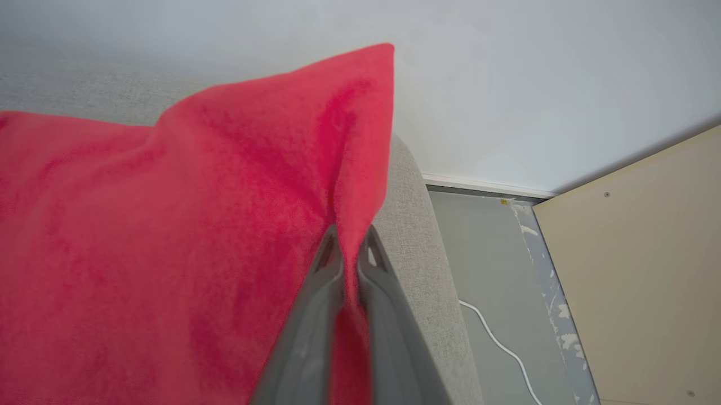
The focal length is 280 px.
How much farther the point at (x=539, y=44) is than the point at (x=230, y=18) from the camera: 0.071 meters.
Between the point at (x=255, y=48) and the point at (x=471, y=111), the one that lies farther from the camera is the point at (x=471, y=111).
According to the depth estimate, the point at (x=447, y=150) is 0.522 meters from the camera.
